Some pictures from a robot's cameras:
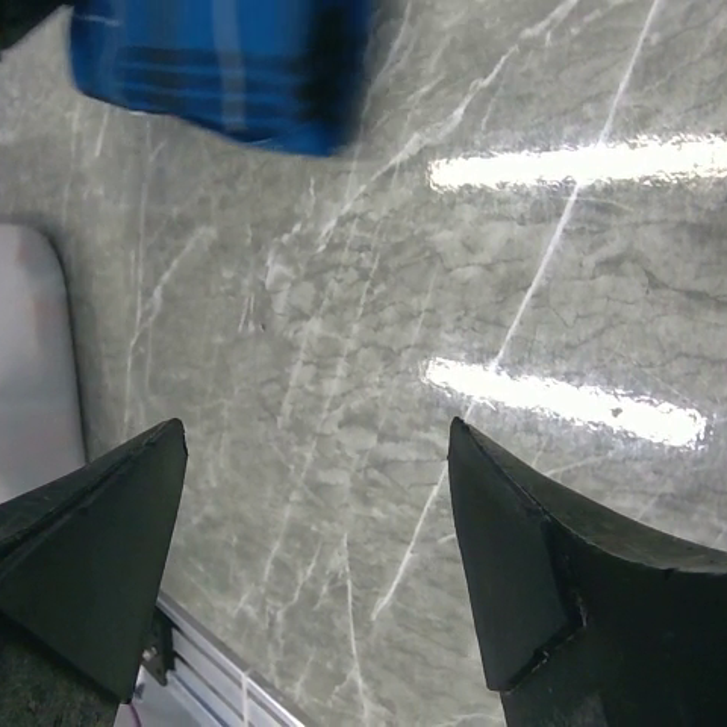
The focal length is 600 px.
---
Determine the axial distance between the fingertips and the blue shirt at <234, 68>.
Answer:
Approximately 19.0 cm.
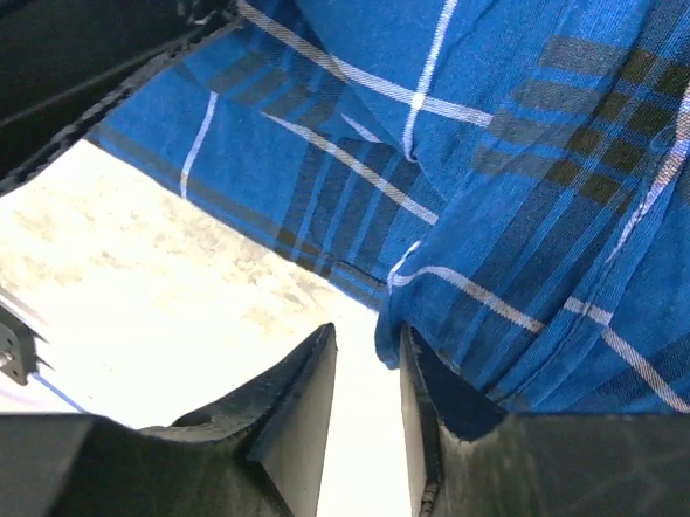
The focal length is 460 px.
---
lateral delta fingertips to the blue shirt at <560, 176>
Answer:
Right by 5.2 cm.
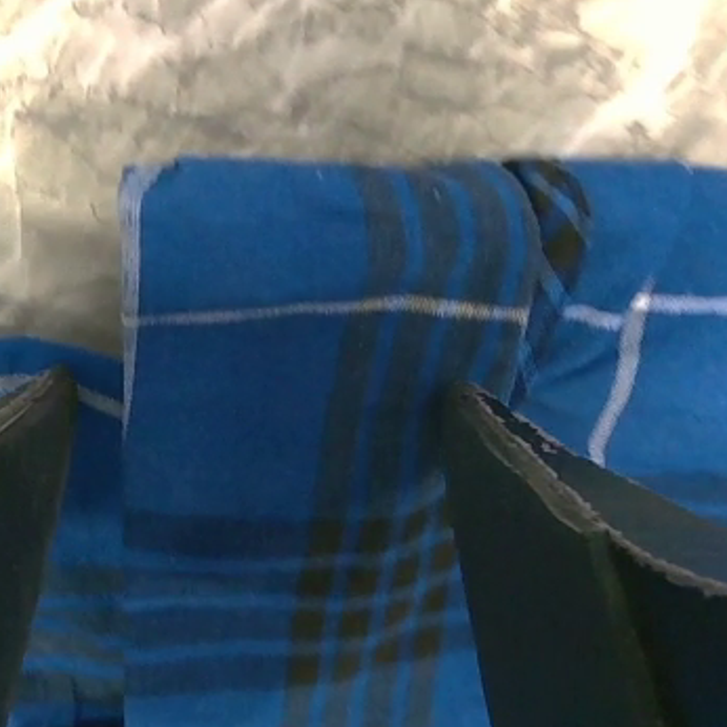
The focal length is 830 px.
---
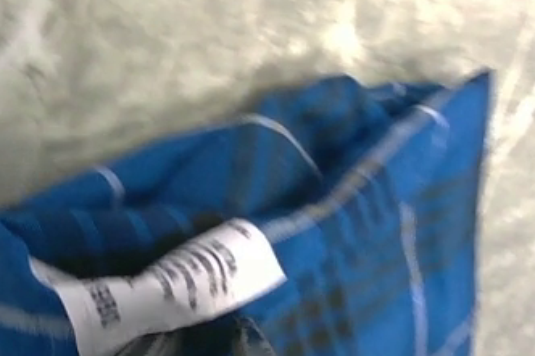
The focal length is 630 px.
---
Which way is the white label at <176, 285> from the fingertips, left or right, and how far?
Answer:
Left by 0.6 cm.
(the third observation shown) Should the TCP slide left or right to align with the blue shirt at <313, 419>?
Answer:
Right.
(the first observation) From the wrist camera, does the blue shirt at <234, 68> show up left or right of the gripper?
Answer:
Left.
